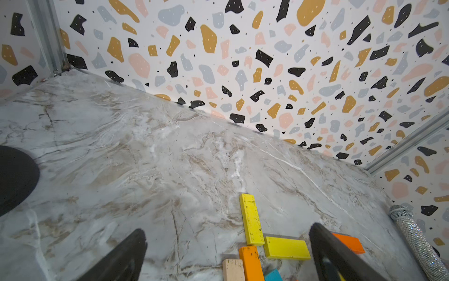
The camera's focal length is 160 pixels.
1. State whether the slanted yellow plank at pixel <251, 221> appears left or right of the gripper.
Right.
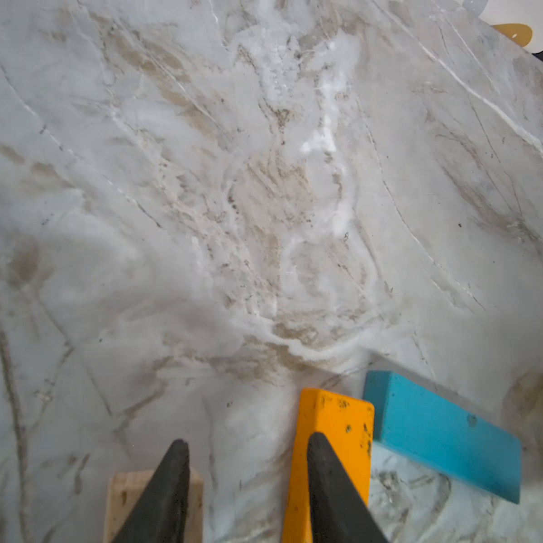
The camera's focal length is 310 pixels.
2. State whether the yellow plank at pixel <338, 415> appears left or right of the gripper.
Right.
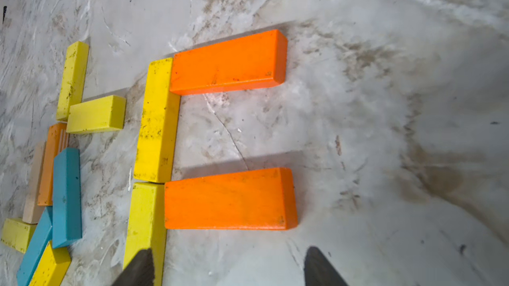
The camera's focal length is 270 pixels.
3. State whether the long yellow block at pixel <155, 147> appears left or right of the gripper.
Left.
